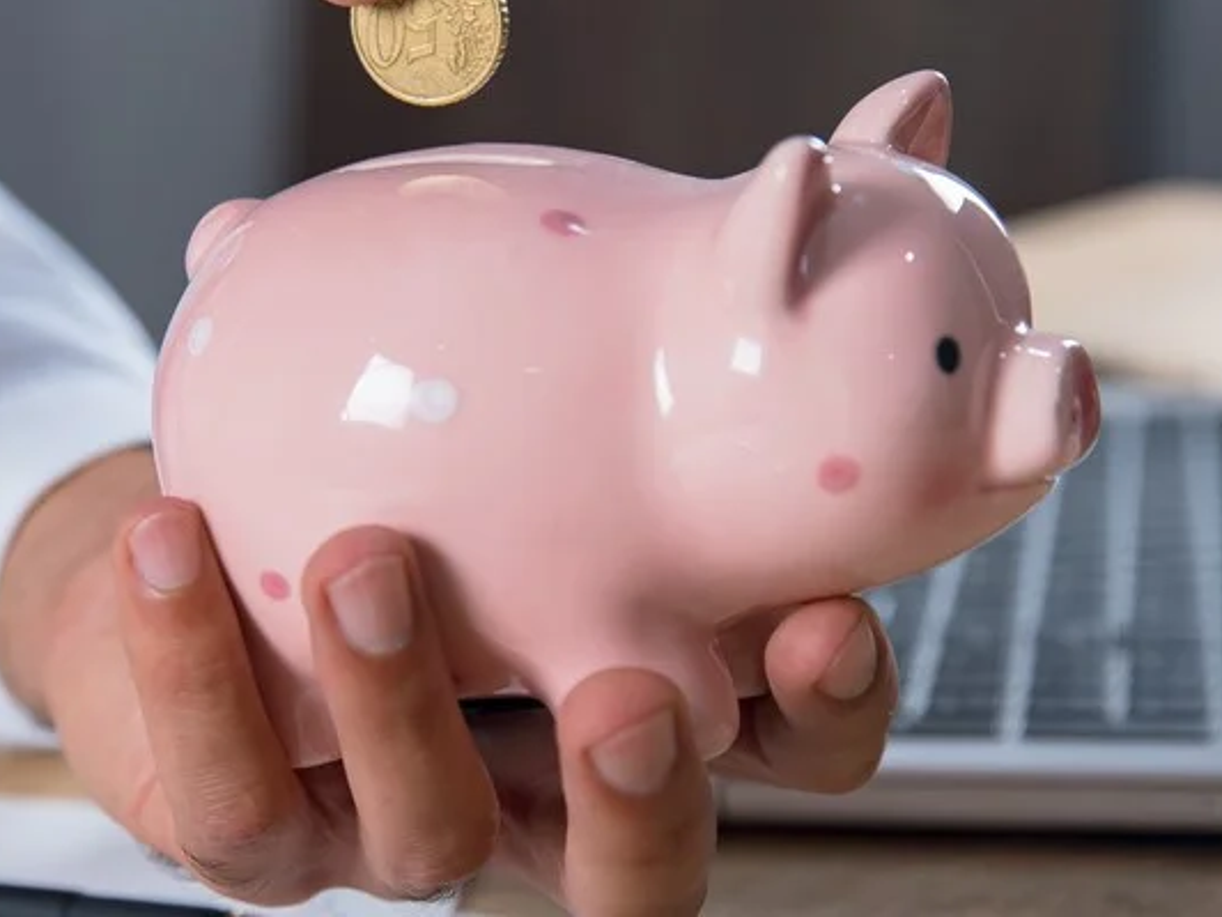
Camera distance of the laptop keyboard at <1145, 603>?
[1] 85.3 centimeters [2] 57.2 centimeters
1
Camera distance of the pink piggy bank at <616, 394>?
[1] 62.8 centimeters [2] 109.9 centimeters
1
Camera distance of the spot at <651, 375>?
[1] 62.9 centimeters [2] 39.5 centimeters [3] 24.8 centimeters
1
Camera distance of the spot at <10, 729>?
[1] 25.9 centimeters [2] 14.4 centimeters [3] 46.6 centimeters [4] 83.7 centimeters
4
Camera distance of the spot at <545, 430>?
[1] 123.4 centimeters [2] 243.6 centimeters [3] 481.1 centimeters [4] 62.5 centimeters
4
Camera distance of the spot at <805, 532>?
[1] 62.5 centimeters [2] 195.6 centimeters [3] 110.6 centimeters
1
